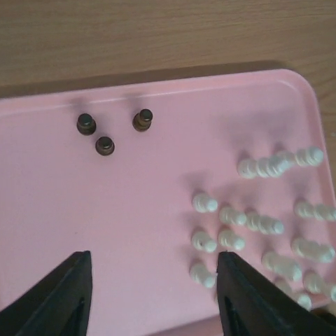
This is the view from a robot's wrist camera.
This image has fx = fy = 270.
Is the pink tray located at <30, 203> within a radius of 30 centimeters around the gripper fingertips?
yes
